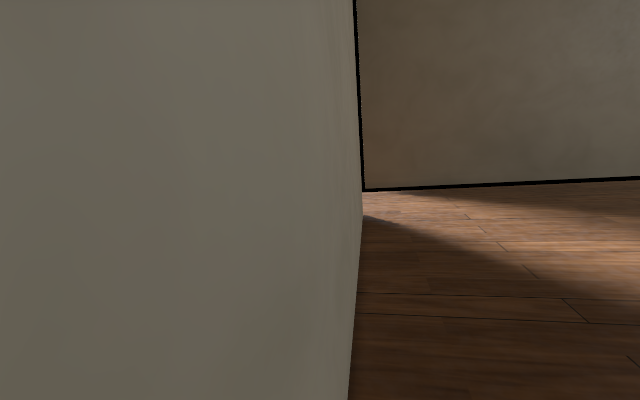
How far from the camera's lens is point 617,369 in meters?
0.69

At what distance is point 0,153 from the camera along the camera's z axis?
6.0 cm

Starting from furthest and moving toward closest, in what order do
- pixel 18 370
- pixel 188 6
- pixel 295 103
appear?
1. pixel 295 103
2. pixel 188 6
3. pixel 18 370

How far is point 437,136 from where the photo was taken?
2832 mm

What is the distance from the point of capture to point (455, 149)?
283.2cm

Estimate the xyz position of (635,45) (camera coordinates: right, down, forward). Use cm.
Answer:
(281.0, -137.6, 235.6)

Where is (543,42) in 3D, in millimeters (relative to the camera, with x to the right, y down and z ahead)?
(2085, -1470, 2469)

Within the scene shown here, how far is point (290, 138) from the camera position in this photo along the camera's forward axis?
28.0 cm

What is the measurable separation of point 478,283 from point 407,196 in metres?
1.55

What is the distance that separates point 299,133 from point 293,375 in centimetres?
25.8

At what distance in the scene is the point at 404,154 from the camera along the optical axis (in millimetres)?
2938

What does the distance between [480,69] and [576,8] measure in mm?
862

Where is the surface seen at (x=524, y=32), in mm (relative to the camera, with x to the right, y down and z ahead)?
(1913, -1567, 2476)

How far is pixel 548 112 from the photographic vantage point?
102.30 inches

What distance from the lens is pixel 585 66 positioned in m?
2.46

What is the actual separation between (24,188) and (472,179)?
3.31 metres

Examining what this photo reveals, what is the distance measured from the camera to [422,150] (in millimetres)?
2894

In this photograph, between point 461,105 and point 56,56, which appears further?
point 461,105

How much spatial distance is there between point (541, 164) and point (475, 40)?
141.8 centimetres

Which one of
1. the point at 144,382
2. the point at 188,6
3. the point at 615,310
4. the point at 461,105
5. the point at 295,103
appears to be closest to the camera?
the point at 144,382

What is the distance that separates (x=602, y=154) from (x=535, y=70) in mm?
1071

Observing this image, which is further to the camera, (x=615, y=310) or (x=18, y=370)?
(x=615, y=310)

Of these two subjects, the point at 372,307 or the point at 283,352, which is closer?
the point at 283,352
